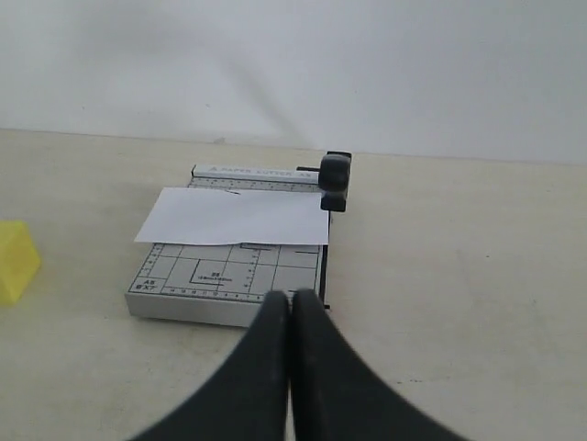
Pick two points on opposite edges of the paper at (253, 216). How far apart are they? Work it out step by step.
Actual span ≈ 20.2 cm
Edges: (148, 216), (328, 216)
Apparent span = 328 − 148 = 180 px
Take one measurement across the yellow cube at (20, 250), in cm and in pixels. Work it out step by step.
Actual span ≈ 7.6 cm
Edges: (20, 221), (20, 297)
Apparent span = 297 − 221 = 76 px
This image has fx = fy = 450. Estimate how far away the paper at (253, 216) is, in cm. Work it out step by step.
Distance = focal length × actual span ÷ apparent span = 450 × 20.2 ÷ 180 = 50.5 cm
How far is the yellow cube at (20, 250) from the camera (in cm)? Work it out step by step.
Distance = focal length × actual span ÷ apparent span = 450 × 7.6 ÷ 76 = 45.0 cm
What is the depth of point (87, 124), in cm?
74.5
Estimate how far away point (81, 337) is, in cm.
42.3
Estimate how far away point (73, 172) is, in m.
0.66
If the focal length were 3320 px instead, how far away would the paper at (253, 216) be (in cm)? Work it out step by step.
Distance = focal length × actual span ÷ apparent span = 3320 × 20.2 ÷ 180 = 372.6 cm
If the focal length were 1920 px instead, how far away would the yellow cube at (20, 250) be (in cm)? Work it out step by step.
Distance = focal length × actual span ÷ apparent span = 1920 × 7.6 ÷ 76 = 192.0 cm
